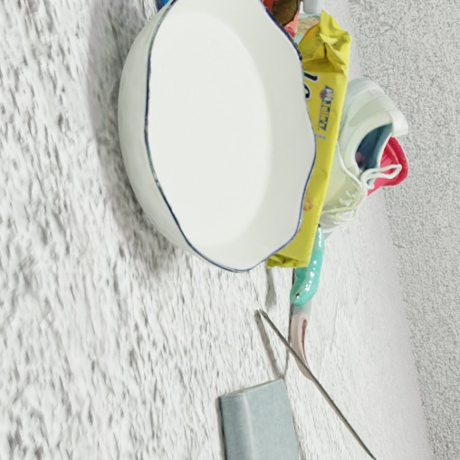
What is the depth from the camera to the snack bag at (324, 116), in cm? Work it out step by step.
Edges: (328, 15), (295, 267)
True size parallel to the image plane ≈ 26.0 cm
Size in pixels = √((328 - 295)² + (267 - 15)²) = 254 px
Focal length ≈ 830 px
Distance from the camera = focal length · true size / size in pixels = 830 · 26.0 / 254 = 85.0 cm
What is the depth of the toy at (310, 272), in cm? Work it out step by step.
Edges: (316, 229), (302, 305)
True size parallel to the image plane ≈ 8.6 cm
Size in pixels = √((316 - 302)² + (305 - 229)²) = 77 px
Distance from the camera = focal length · true size / size in pixels = 830 · 8.6 / 77 = 92.7 cm
